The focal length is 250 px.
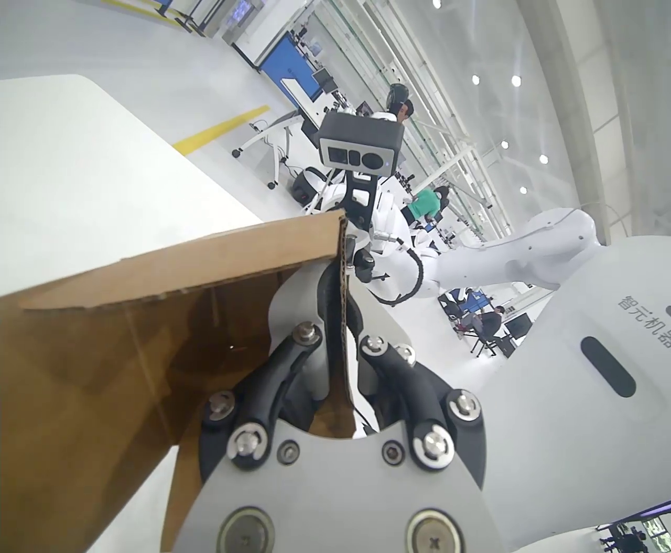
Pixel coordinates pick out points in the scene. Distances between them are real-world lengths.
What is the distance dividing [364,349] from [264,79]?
608.0cm

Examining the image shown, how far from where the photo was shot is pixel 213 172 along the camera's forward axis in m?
1.862

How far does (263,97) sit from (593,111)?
5.136m

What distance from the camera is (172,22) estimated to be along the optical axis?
2.873 meters

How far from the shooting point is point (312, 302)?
0.319 ft

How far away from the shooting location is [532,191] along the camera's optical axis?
5.218 metres

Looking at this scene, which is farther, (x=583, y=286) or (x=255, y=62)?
(x=255, y=62)

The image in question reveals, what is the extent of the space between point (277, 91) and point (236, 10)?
1.324 meters

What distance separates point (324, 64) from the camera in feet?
16.207

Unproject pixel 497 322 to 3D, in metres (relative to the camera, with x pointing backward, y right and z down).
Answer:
(-4.811, 2.996, 0.888)

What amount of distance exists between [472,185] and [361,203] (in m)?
6.105

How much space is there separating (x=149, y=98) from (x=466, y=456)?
2.596 meters

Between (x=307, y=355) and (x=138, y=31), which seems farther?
(x=138, y=31)

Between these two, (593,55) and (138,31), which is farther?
(593,55)

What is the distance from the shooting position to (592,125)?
341.0cm

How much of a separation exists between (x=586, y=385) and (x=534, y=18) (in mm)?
5442

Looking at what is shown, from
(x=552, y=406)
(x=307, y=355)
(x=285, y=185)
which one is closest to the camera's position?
(x=307, y=355)

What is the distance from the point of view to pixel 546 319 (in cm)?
32.6

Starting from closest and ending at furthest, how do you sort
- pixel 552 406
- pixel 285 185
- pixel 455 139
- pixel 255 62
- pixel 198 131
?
1. pixel 552 406
2. pixel 198 131
3. pixel 285 185
4. pixel 255 62
5. pixel 455 139

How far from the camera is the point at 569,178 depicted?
4.789m

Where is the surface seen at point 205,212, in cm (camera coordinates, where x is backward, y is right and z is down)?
(-51.3, -28.6, -13.4)

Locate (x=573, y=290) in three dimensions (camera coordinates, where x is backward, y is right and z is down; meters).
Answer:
(-0.299, 0.287, 0.018)

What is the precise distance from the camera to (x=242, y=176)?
2174mm
